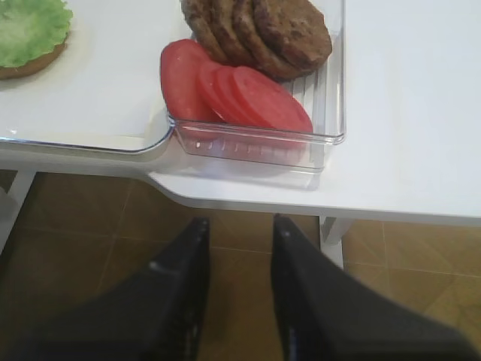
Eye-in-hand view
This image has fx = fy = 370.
To approach the ruffled green lettuce leaf from its side facing toward the gripper, should you come in from the right or left, in the camera's view? Answer: right
Would the ruffled green lettuce leaf be on the left or right hand side of a person looking over the camera's shoulder? Answer: left
